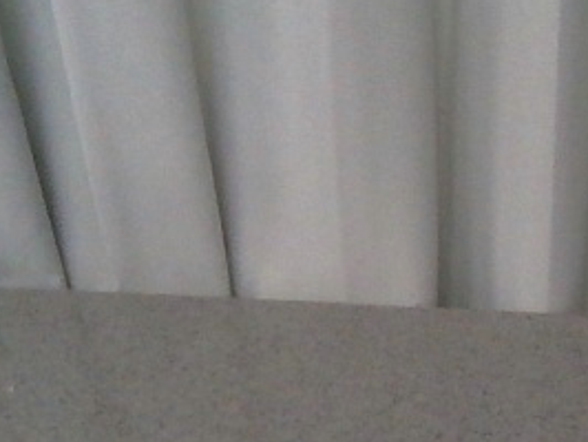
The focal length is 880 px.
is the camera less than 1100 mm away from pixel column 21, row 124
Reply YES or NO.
YES
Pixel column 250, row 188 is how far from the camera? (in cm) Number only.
73.8
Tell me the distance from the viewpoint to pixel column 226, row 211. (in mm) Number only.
759
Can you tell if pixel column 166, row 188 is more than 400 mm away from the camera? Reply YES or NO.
YES
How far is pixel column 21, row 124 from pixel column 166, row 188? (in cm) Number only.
11.9
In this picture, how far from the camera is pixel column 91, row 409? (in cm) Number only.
63.4
